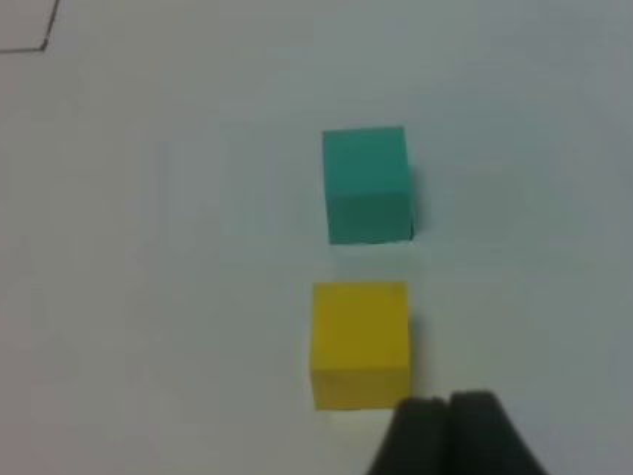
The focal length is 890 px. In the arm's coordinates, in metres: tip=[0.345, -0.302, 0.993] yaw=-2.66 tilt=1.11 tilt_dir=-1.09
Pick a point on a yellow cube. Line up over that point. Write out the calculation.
Yellow cube: pixel (359, 350)
Where the gripper would land: below the picture
Gap right in the picture ≈ -0.013 m
Gap up in the picture ≈ 0.139 m
Picture right, in the arm's axes = (cos(yaw), sin(yaw)) = (cos(-2.66), sin(-2.66)) = (-0.886, -0.463)
Picture up, in the arm's axes = (-sin(yaw), cos(yaw)) = (0.463, -0.886)
Move = gap right × picture right + gap up × picture up = -0.013 × (-0.886, -0.463) + 0.139 × (0.463, -0.886) = (0.076, -0.117) m
Goal = tip + move = (0.345, -0.302) + (0.076, -0.117) = (0.421, -0.419) m
Distance to move = √(0.076² + (-0.117)²) = 0.140 m
Lined up before the move (within 0.02 m)? 0.140 ≥ 0.02, so no
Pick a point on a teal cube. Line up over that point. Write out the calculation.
Teal cube: pixel (367, 174)
Where the gripper would land: below the picture
Gap right in the picture ≈ -0.012 m
Gap up in the picture ≈ 0.232 m
Picture right, in the arm's axes = (cos(yaw), sin(yaw)) = (cos(-2.66), sin(-2.66)) = (-0.886, -0.463)
Picture up, in the arm's axes = (-sin(yaw), cos(yaw)) = (0.463, -0.886)
Move = gap right × picture right + gap up × picture up = -0.012 × (-0.886, -0.463) + 0.232 × (0.463, -0.886) = (0.118, -0.200) m
Goal = tip + move = (0.345, -0.302) + (0.118, -0.200) = (0.463, -0.502) m
Distance to move = √(0.118² + (-0.200)²) = 0.232 m
Lined up before the move (within 0.02 m)? 0.232 ≥ 0.02, so no
